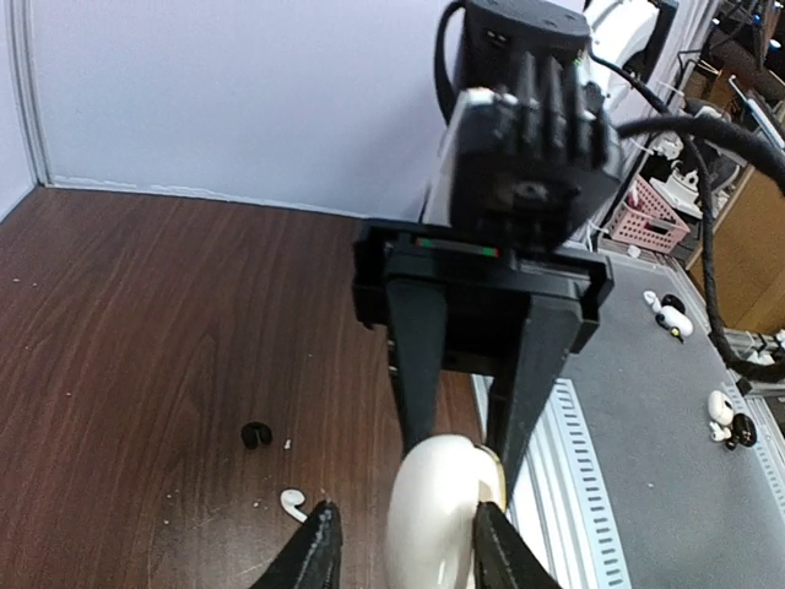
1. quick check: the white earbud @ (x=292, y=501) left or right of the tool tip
From the hand's current position, the white earbud @ (x=292, y=501) is to the left.
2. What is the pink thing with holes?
a plastic basket
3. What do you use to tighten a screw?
a screwdriver
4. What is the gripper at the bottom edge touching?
a rounded white case
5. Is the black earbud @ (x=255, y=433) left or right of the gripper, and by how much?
To be in line with the black earbud @ (x=255, y=433), the fingertips should slide 0.127 metres left.
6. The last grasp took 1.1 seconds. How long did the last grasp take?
1.1 seconds
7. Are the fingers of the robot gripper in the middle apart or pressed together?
The fingers are apart.
